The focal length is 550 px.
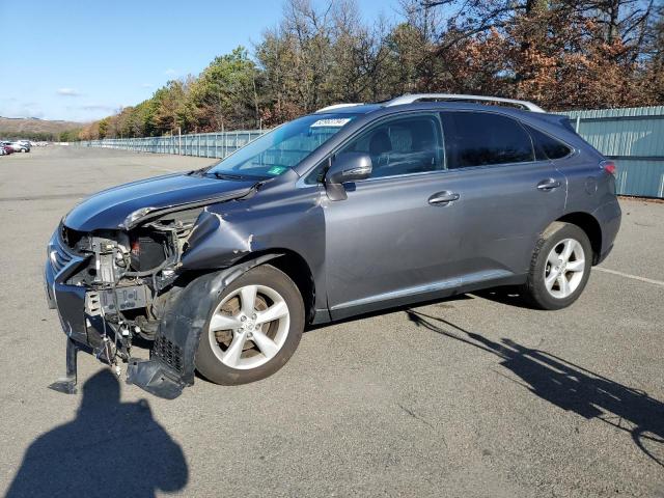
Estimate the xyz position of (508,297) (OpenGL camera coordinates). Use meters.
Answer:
(1.76, -0.48, -5.43)

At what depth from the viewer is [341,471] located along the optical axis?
270cm

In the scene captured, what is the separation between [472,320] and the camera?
4.78m

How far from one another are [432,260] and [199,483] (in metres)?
2.33

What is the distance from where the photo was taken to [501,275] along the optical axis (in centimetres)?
463

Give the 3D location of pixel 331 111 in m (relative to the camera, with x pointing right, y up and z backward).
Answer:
(0.00, 1.18, -4.70)

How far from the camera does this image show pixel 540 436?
2992 millimetres

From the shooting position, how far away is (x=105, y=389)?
11.6 ft

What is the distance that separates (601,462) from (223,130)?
5393 centimetres

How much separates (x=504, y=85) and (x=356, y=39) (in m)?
14.8

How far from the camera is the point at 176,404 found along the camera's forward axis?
11.0ft

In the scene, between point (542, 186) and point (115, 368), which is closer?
point (115, 368)

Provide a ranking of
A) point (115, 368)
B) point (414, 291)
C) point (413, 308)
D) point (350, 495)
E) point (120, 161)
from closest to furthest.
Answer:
1. point (350, 495)
2. point (115, 368)
3. point (414, 291)
4. point (413, 308)
5. point (120, 161)

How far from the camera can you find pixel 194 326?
3.20 metres

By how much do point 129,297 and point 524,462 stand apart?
7.95 ft

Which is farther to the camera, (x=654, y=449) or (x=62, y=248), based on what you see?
(x=62, y=248)

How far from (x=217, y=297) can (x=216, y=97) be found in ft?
193

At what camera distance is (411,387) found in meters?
3.56

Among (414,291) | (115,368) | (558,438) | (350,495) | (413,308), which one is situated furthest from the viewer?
(413,308)

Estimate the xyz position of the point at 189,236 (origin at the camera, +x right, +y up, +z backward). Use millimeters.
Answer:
(-881, 80, -3373)

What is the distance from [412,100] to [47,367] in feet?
11.2

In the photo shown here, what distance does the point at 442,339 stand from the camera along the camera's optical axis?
4.34 metres

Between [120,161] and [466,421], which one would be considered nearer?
[466,421]
